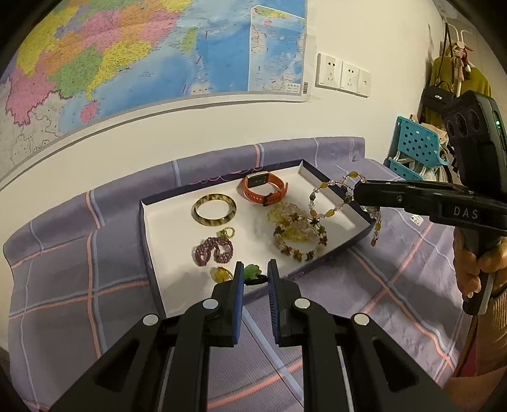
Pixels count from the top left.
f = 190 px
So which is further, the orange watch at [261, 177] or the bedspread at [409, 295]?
the orange watch
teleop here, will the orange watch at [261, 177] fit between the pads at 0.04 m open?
nope
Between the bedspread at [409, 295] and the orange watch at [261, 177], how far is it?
about 0.298 m
